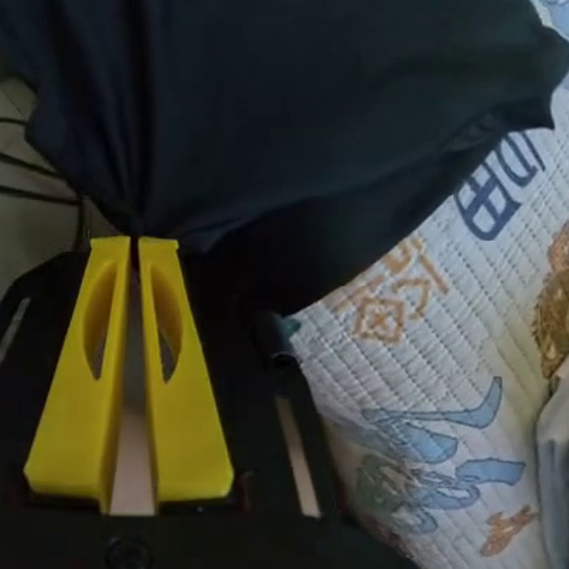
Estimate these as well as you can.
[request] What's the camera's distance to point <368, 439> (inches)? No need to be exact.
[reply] 10 in
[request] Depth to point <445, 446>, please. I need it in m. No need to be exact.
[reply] 0.24 m
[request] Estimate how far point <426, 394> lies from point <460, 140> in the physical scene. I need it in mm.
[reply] 138 mm
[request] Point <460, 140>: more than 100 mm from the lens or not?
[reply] yes
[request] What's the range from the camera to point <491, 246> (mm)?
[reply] 226 mm
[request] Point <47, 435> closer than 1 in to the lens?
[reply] no
